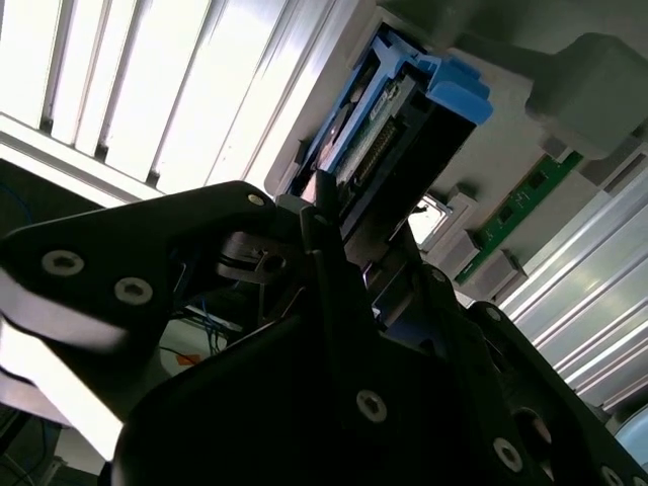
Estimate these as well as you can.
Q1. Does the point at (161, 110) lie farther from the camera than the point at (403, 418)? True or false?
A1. True.

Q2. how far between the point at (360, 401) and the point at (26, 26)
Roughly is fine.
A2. 31 centimeters

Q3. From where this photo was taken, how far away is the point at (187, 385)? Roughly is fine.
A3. It's 6 centimeters away.

